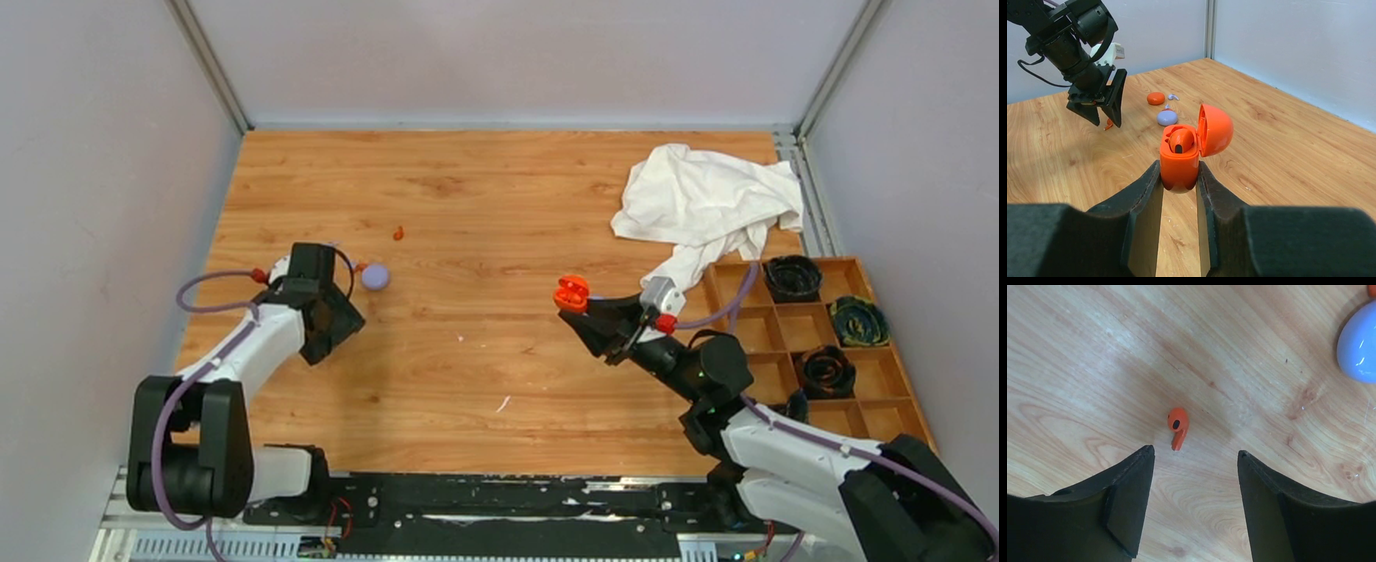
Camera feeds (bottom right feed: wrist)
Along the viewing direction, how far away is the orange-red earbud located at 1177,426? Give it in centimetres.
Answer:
15 cm
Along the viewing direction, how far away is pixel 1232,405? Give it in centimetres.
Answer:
15 cm
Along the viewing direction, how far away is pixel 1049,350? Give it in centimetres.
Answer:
13 cm
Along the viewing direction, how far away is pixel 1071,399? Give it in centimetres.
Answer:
14 cm
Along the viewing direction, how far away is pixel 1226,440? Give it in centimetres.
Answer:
17 cm
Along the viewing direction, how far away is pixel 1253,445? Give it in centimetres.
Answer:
17 cm
